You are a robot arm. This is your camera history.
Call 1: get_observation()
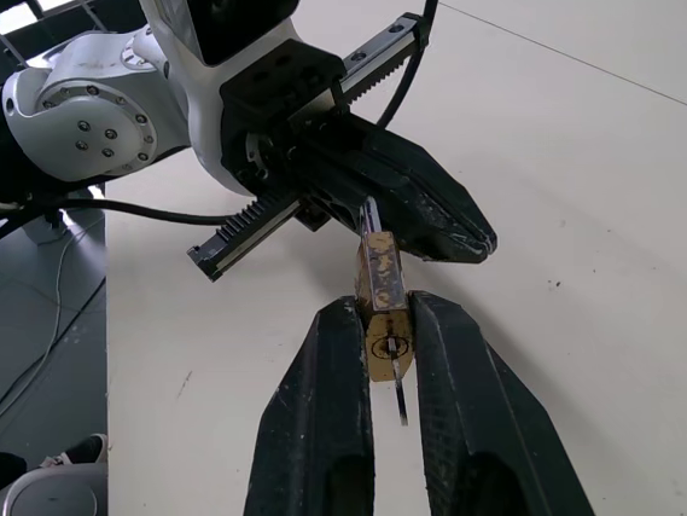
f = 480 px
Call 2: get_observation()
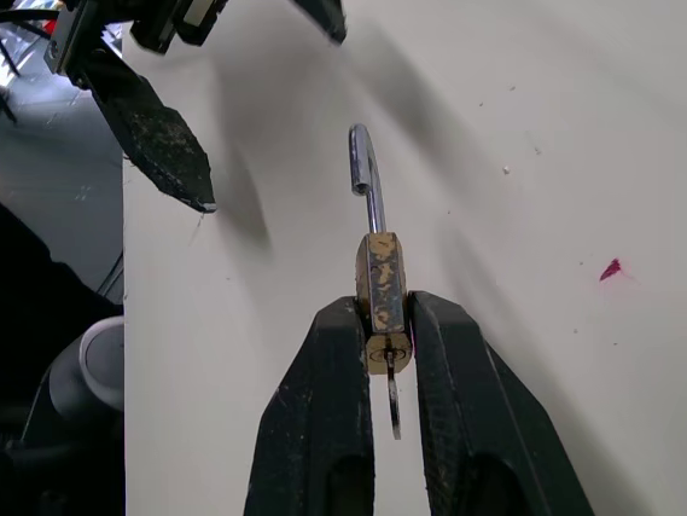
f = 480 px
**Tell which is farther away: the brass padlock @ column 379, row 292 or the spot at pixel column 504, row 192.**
The spot at pixel column 504, row 192

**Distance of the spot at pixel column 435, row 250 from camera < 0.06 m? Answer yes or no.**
No

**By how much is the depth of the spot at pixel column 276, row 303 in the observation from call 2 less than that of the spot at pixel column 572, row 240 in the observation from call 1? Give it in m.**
0.070 m

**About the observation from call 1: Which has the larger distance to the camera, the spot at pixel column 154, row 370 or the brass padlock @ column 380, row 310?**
The spot at pixel column 154, row 370

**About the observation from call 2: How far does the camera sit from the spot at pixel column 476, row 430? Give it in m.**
0.062 m

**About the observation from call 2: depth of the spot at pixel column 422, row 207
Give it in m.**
0.163 m

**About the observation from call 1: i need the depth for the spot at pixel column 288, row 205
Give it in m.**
0.172 m

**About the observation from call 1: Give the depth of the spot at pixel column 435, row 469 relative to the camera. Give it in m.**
0.069 m

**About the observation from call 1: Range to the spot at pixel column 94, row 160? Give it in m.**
0.227 m

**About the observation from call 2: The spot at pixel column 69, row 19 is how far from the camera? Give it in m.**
0.164 m

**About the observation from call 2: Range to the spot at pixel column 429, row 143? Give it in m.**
0.173 m

